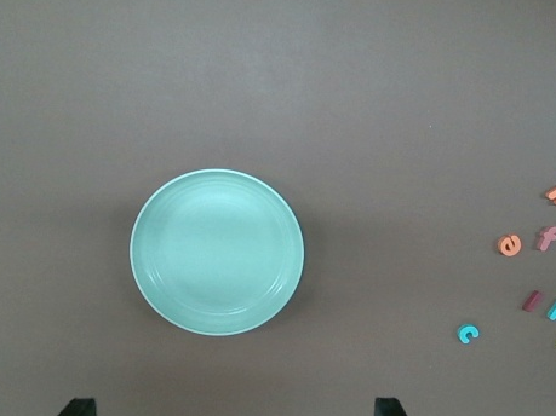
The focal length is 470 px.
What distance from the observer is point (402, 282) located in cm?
57.9

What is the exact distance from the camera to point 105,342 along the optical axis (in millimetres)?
564

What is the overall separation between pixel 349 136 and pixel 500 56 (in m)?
0.192

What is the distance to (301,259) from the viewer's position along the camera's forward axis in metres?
0.538

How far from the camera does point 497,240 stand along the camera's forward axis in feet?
1.899

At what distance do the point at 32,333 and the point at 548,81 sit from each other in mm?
680

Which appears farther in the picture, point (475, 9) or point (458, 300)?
point (458, 300)

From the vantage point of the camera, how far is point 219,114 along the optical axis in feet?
1.740

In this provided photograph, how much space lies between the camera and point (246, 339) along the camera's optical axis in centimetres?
57.6

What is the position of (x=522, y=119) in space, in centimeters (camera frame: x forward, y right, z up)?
(55.7, 28.5, 10.3)

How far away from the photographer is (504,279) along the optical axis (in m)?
0.588

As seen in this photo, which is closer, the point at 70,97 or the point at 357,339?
the point at 70,97

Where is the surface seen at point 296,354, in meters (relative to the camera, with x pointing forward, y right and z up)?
(0.584, 0.023, -0.186)

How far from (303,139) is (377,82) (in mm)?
104

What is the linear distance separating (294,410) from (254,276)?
0.192m

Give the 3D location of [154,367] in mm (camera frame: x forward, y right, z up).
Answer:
(573, -155, -199)

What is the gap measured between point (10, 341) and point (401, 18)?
0.594 meters

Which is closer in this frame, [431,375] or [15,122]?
[15,122]

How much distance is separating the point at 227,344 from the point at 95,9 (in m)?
0.410

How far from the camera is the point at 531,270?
58.9 centimetres

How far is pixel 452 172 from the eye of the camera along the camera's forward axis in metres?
0.561
